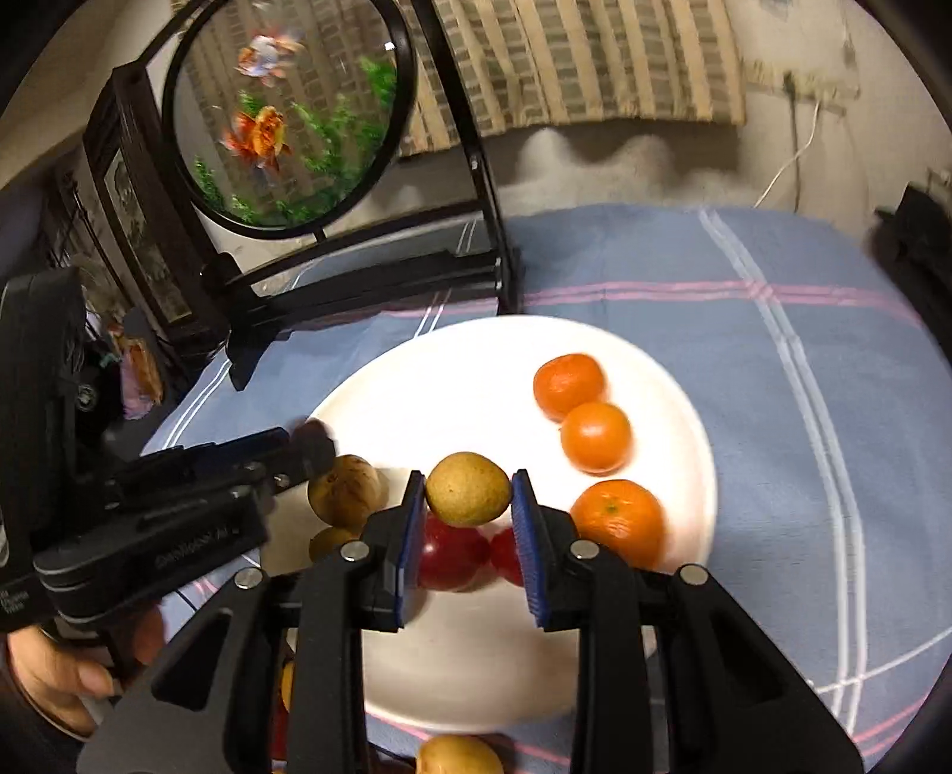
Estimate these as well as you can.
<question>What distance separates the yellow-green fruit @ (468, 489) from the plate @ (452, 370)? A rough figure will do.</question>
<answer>Best guess: 17 cm.</answer>
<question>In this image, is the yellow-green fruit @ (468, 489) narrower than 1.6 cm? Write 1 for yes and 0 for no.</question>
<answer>0</answer>
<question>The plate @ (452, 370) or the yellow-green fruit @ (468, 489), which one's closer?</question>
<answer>The nearer one is the yellow-green fruit.</answer>
